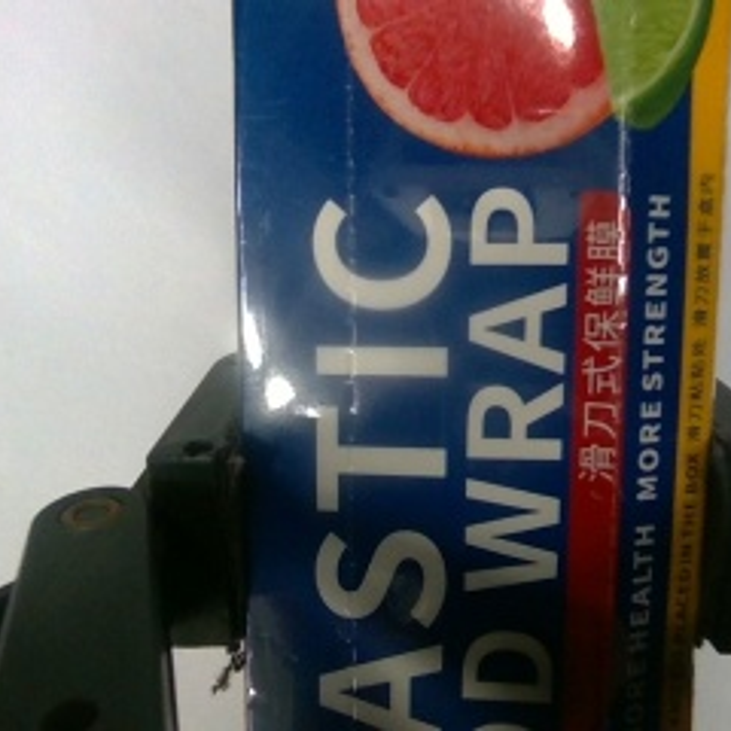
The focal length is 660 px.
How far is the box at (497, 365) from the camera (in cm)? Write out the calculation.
Actual size ~ 4.5 cm
Opposite edges: (242, 365), (711, 365)
Size in the image = 711 - 242 = 469 px
Depth = focal length * actual size / size in the image = 660 * 4.5 / 469 = 6.3 cm
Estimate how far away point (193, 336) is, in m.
0.17
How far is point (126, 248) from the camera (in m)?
0.17
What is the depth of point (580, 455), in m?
0.06
